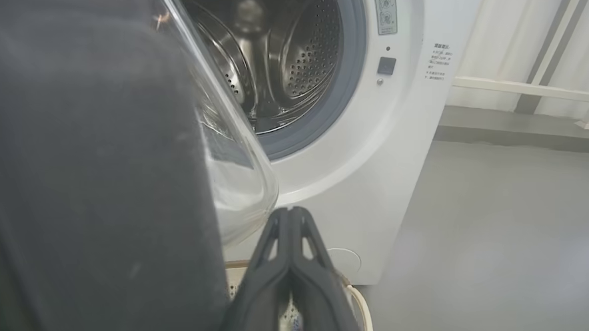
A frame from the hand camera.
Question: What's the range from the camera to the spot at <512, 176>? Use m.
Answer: 1.093 m

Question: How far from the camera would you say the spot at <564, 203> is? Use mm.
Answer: 983 mm

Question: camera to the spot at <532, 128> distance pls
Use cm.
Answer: 128.0 cm

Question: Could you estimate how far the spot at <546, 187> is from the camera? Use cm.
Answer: 104.5 cm

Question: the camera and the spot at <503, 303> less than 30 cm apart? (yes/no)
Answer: no

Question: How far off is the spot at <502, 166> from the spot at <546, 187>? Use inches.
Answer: 5.6 in

